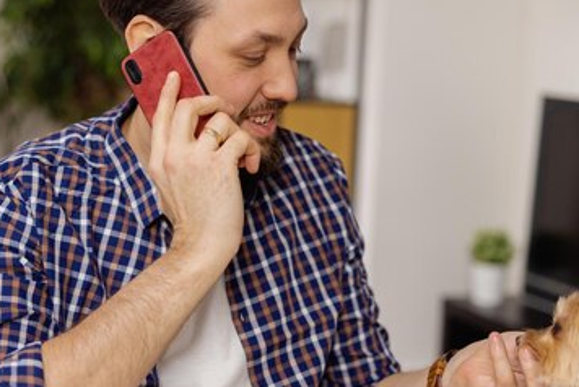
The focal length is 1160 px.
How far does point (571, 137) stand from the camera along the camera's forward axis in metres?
3.80

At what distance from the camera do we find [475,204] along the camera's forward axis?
4.34 m

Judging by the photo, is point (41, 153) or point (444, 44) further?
point (444, 44)

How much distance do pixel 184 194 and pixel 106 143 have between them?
0.78 feet

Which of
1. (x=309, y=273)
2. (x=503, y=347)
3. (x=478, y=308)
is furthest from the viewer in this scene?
(x=478, y=308)

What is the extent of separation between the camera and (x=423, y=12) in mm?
4165

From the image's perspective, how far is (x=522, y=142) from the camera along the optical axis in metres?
4.33

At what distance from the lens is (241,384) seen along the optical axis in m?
1.47

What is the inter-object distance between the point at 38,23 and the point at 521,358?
4.04 m

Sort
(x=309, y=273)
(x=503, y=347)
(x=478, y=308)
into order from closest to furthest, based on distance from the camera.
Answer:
1. (x=503, y=347)
2. (x=309, y=273)
3. (x=478, y=308)

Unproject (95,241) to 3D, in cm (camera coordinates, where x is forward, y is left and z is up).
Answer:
(141, 23, -6)

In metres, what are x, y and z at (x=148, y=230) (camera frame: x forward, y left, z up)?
(1.44, 0.17, -0.05)

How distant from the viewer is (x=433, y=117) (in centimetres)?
424

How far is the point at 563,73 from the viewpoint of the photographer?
13.4 ft

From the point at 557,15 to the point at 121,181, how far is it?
2949 millimetres

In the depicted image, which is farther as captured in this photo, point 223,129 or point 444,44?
point 444,44

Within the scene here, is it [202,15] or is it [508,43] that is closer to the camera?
[202,15]

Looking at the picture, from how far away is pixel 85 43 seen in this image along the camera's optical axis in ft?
15.8

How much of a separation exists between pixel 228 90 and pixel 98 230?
9.3 inches

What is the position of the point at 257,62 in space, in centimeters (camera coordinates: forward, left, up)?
(145, 4, 16)

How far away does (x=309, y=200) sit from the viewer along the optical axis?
1627 millimetres

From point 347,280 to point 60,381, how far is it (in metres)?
0.55

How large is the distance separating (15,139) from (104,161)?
4327mm
